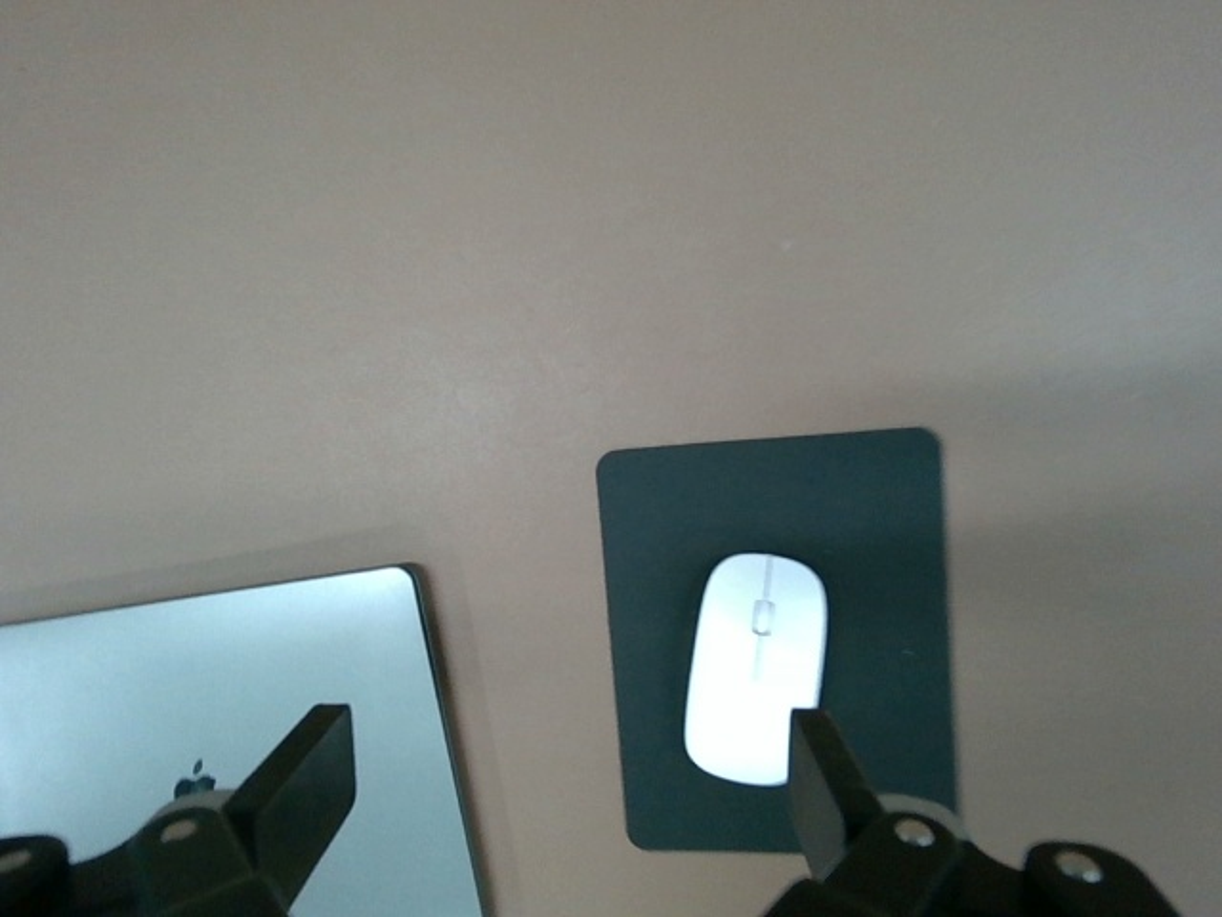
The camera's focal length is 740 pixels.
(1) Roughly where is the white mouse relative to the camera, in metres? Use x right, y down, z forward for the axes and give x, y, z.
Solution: [0.066, 0.075, 0.338]
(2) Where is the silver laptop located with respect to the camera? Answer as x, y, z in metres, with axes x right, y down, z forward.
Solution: [-0.274, 0.134, 0.411]
